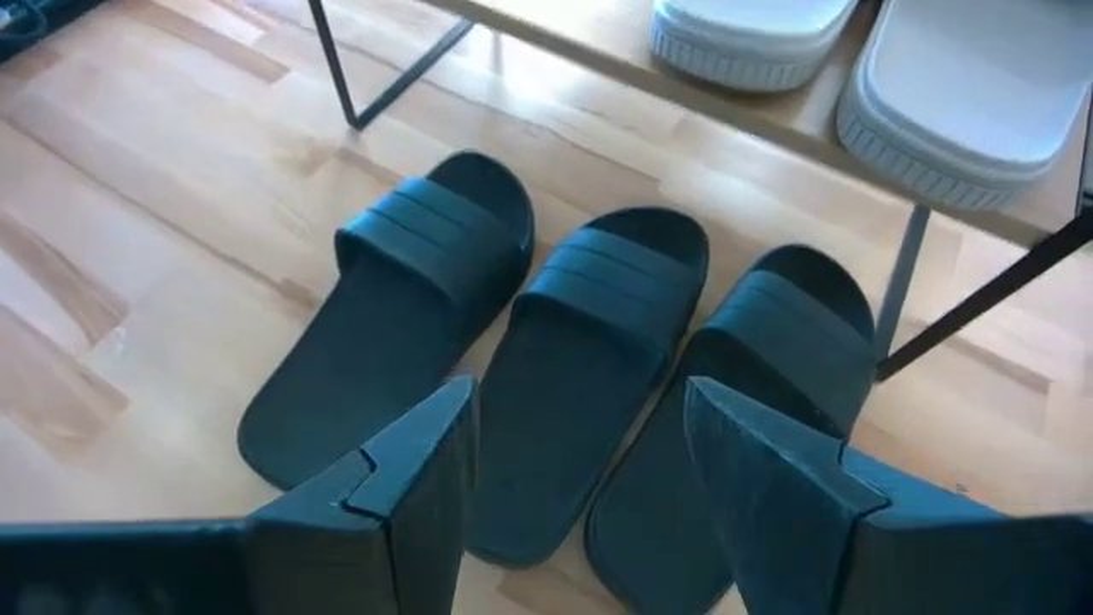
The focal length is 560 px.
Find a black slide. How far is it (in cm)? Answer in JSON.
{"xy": [434, 248], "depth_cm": 30.6}
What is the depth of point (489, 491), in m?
0.276
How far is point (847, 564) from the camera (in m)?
0.061
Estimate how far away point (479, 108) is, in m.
0.444
